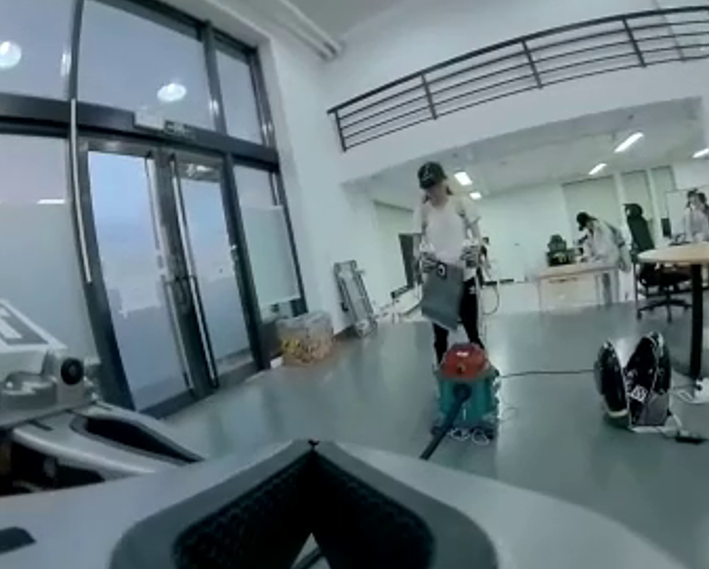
Question: Let me check the distance from point (137, 196) to point (116, 263). I need it in feet. Roughly is fine.
Answer: 2

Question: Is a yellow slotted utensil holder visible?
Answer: No

